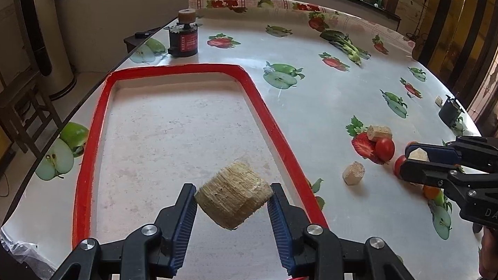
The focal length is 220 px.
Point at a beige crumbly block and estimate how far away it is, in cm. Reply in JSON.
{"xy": [235, 191], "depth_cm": 9.9}
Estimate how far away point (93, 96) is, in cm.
26.5
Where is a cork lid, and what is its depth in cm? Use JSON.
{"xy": [186, 15], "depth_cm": 34.8}
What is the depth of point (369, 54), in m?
0.544
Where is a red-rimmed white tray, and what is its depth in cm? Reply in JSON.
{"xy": [167, 126], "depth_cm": 25.5}
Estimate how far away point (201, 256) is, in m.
0.156
